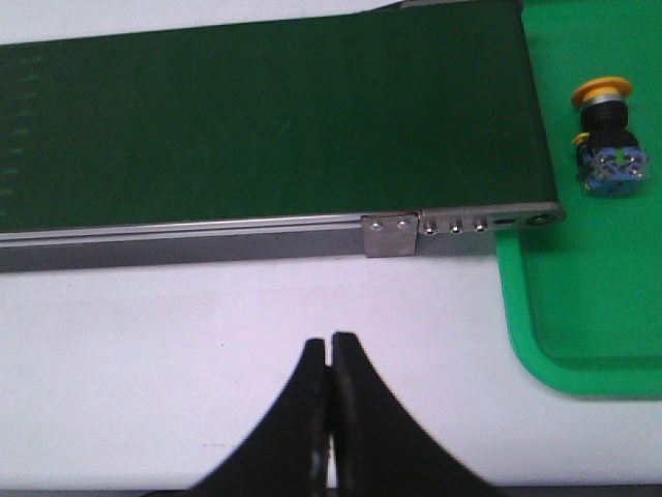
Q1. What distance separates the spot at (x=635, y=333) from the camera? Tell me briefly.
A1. 31.3 centimeters, roughly.

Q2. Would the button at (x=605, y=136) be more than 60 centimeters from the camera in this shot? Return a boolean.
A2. False

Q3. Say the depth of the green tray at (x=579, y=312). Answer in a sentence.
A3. Its depth is about 32.1 centimeters.

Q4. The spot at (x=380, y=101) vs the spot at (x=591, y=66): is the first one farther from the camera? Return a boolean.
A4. False

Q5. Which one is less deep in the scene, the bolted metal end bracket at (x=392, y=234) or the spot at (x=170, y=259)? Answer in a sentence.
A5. The nearer one is the bolted metal end bracket at (x=392, y=234).

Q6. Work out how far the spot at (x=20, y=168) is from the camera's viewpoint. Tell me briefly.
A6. Depth: 32.5 centimeters.

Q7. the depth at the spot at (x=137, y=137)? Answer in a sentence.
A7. It's roughly 32.5 centimeters from the lens.

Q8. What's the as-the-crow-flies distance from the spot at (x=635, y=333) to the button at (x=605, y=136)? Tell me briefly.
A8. Roughly 12.7 centimeters.

